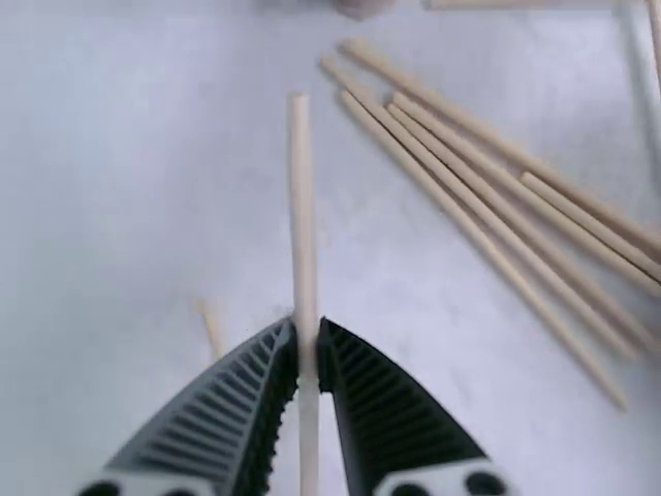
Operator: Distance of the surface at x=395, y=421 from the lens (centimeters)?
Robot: 9.5 cm.
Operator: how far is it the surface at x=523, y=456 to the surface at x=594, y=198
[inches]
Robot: 4.9 in.
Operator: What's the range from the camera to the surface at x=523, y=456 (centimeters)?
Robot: 22.6 cm.
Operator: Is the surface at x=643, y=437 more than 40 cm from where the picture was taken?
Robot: No.
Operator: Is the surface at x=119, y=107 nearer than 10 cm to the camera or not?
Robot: No.
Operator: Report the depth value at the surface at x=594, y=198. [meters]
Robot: 0.198 m.
